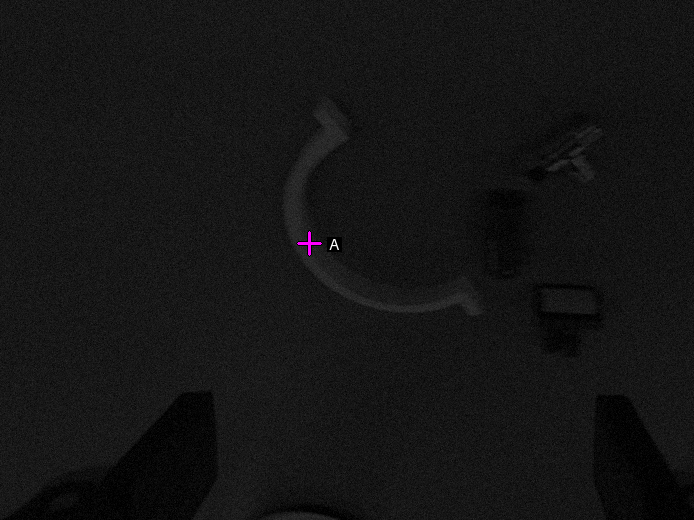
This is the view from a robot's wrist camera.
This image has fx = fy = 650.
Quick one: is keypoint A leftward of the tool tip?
Yes.
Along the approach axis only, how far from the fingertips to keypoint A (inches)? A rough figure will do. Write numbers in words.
Thirteen inches.
